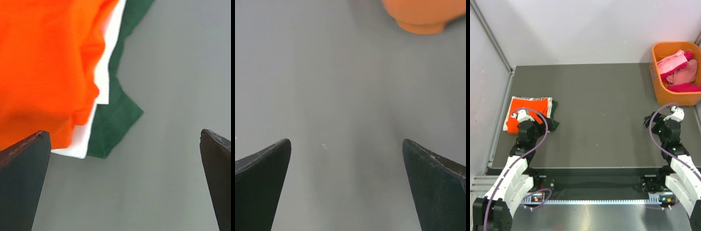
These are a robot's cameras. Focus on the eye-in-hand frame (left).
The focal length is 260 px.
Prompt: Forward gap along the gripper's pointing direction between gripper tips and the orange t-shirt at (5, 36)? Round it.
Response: About 7 cm.

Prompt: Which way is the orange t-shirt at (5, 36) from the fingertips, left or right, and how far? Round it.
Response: 8 cm to the left.

